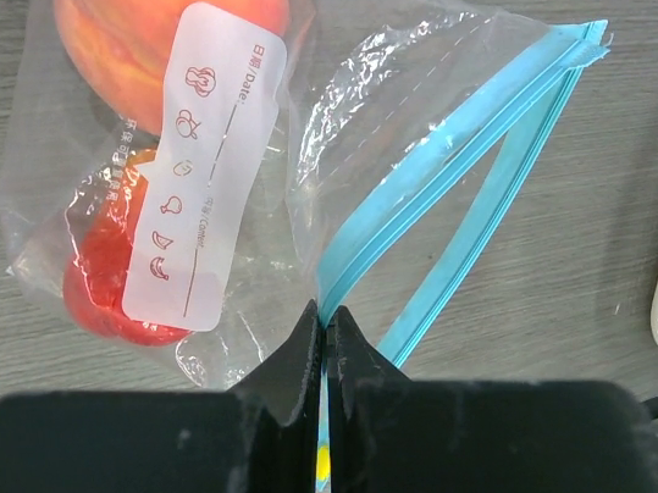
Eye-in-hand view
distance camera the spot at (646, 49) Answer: Estimated at 30.5 centimeters.
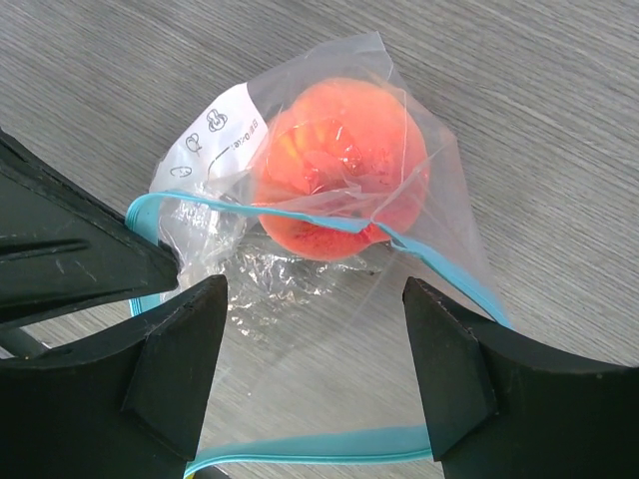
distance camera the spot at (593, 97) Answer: Estimated at 19.5 centimeters.
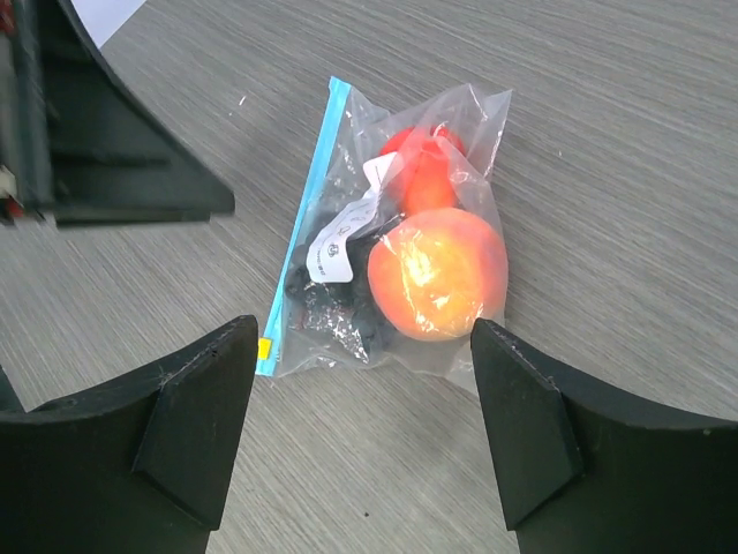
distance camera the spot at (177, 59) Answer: Estimated at 48.4 centimeters.
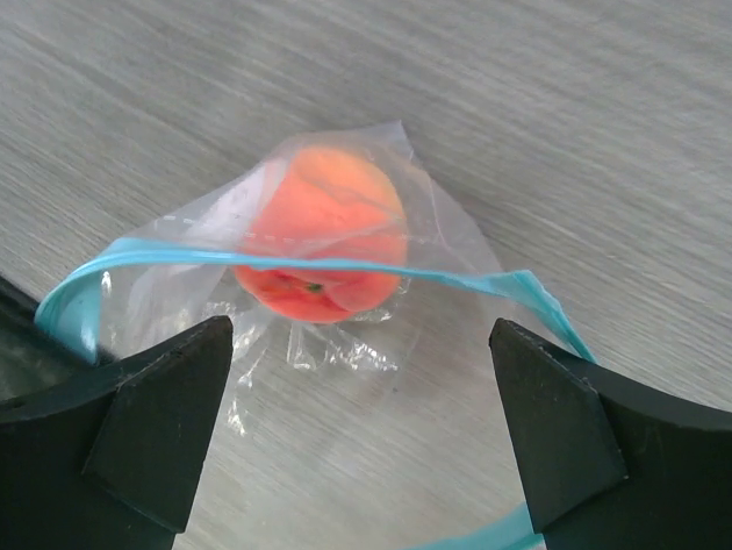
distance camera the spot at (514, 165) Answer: Estimated at 23.5 centimeters.
